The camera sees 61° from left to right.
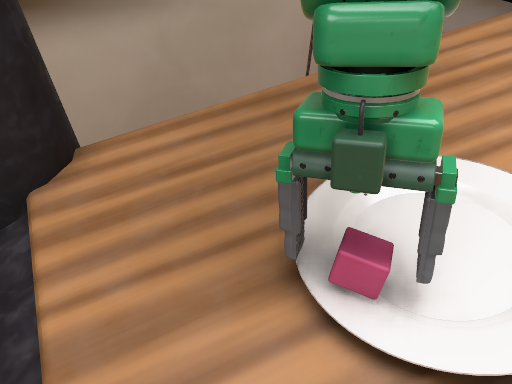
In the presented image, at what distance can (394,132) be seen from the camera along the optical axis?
0.272 meters

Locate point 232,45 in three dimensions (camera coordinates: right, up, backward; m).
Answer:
(-0.109, 0.682, -2.022)

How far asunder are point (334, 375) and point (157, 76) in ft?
5.972

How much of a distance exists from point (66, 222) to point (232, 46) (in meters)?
1.694

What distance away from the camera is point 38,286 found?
0.423 m

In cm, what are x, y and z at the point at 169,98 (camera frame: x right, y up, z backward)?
(-40.4, 43.6, -202.7)

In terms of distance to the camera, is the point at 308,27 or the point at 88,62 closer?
the point at 88,62

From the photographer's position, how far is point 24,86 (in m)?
0.505

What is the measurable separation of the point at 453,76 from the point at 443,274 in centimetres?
40.7

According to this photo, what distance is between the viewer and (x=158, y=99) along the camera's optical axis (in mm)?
2006

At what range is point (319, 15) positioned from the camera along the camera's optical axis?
0.244 m

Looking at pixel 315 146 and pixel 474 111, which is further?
pixel 474 111

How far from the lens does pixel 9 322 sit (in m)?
0.431

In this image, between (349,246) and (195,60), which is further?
(195,60)

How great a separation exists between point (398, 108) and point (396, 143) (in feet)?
0.075

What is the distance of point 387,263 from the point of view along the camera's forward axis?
339 mm

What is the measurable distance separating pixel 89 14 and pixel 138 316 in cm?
163.2

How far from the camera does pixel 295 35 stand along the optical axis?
2138 mm

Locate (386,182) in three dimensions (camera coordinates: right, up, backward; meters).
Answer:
(0.087, 0.006, -0.291)

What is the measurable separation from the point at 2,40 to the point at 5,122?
8.9 cm

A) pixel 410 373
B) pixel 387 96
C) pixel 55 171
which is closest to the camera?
pixel 387 96

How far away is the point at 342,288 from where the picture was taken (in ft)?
1.189

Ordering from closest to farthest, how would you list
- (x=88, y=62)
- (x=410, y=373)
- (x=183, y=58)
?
1. (x=410, y=373)
2. (x=88, y=62)
3. (x=183, y=58)
